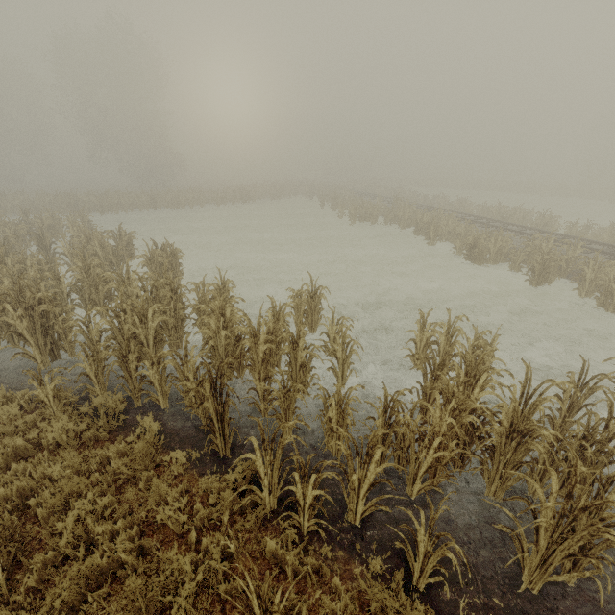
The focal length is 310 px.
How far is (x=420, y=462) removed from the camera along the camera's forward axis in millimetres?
4176

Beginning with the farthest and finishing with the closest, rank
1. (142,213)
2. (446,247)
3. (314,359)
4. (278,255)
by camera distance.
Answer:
(142,213)
(446,247)
(278,255)
(314,359)

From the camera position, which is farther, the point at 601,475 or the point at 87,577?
the point at 87,577

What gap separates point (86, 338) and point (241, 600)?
583 cm

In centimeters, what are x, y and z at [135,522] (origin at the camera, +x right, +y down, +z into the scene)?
(-228, 285, 408)

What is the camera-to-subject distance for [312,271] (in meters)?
14.5

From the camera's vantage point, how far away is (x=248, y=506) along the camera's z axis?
411 centimetres

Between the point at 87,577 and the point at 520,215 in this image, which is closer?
the point at 87,577

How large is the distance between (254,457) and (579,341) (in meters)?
9.86

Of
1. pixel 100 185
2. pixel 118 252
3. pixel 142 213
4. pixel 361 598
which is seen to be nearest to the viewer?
pixel 361 598

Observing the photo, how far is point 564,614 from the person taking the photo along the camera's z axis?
3316 mm

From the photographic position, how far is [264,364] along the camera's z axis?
6414 millimetres

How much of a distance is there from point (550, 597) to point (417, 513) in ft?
4.92

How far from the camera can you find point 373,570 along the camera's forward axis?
3.63 meters

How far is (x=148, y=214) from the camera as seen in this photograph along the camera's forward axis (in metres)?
28.1

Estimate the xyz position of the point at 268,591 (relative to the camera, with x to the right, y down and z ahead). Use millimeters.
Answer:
(-289, 2110, 2285)

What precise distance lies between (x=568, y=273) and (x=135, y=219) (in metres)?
29.2

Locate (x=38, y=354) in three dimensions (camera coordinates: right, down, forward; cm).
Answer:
(-594, 103, 680)

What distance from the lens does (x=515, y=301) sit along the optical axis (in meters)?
11.5

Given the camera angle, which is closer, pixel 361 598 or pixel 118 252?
pixel 361 598

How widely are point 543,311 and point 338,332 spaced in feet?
26.7
